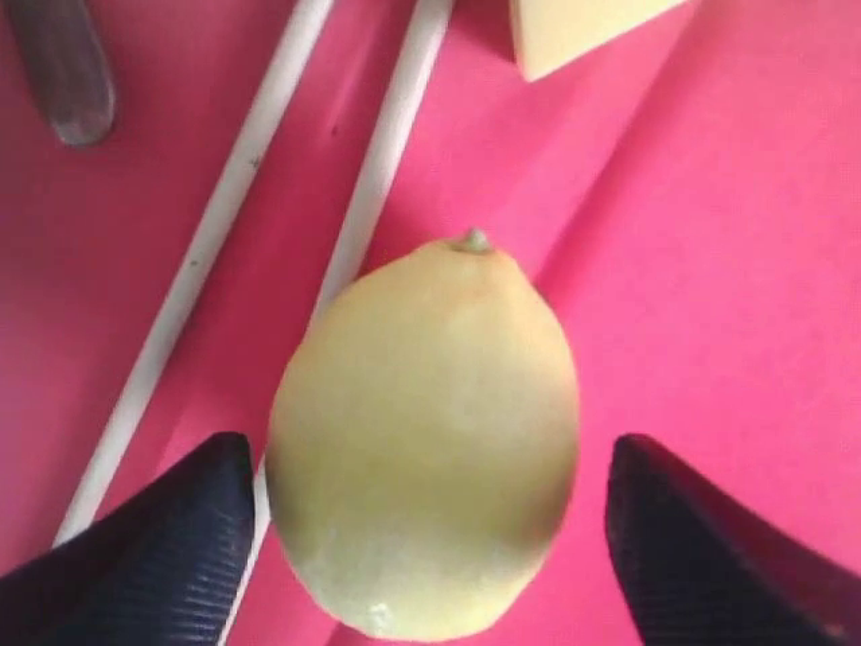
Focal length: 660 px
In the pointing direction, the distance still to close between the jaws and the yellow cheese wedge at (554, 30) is 0.7 centimeters.
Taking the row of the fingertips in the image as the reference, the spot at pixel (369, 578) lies below it.
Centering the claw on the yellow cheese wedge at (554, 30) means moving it 1.8 centimeters to the right and 7.6 centimeters up.
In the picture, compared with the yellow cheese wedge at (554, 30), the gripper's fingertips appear lower.
